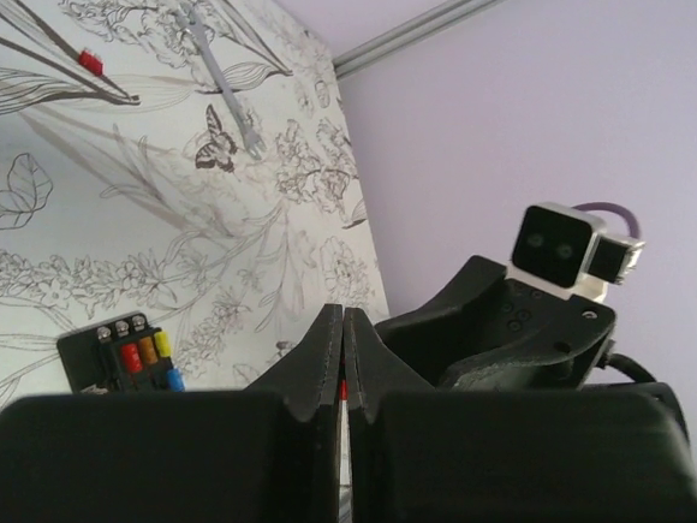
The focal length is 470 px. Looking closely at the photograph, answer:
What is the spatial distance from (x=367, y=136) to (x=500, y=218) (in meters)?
0.284

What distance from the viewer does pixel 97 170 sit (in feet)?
1.221

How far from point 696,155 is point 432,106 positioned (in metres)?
0.404

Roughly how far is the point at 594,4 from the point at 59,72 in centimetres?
75.2

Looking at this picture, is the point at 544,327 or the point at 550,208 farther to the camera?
the point at 550,208

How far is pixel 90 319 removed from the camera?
1.101 ft

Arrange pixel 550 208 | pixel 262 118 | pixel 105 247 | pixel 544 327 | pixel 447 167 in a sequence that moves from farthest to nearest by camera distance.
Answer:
pixel 447 167, pixel 262 118, pixel 105 247, pixel 550 208, pixel 544 327

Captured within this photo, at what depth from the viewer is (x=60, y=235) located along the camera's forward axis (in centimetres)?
33.2

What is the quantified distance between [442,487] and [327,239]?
0.647m

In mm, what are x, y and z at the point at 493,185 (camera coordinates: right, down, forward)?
(240, -125, 776)

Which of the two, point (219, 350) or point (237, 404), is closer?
point (237, 404)

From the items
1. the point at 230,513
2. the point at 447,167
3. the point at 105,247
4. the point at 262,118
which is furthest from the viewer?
the point at 447,167

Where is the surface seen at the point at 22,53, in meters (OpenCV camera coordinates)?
(-0.239, -0.153, 0.341)

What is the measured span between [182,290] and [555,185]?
0.592 m

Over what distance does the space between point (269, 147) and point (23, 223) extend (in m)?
0.337

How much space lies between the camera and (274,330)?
51.6cm

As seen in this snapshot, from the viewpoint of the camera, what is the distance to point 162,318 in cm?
39.1

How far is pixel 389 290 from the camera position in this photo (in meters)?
0.833

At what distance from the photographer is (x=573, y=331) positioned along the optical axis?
219 mm

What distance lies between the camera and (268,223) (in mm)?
560

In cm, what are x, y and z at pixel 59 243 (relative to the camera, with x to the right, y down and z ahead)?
(-20.4, -1.3, 33.0)

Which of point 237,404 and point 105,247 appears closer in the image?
point 237,404

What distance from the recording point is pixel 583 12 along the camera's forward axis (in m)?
0.730
